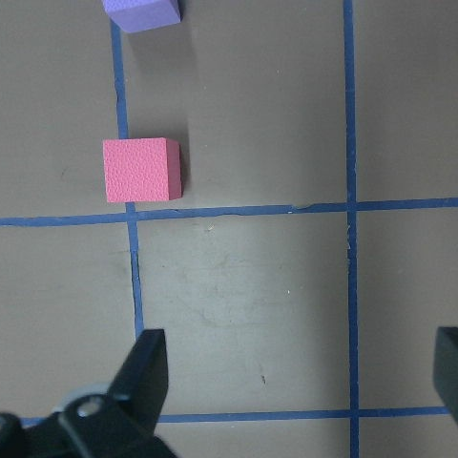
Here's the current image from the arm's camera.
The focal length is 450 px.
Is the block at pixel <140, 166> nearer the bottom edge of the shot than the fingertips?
no
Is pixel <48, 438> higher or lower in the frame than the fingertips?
lower
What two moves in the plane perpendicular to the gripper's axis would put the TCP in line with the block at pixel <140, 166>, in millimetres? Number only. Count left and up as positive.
[+137, +41]
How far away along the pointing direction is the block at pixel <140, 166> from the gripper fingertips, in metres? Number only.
0.269
